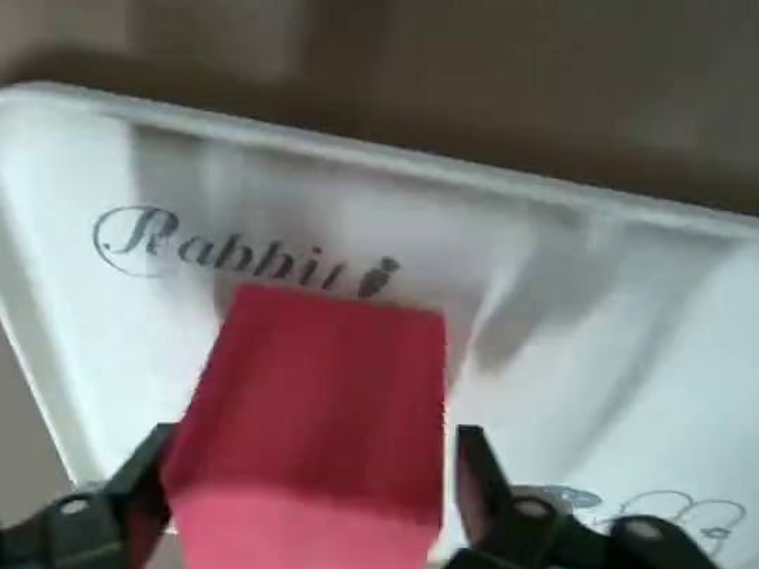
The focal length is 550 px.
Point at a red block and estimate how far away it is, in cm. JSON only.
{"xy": [302, 472], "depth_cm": 11.6}
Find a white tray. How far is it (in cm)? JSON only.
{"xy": [624, 347], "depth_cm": 15.5}
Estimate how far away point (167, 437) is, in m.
0.136
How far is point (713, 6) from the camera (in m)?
0.099
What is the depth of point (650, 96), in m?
0.110
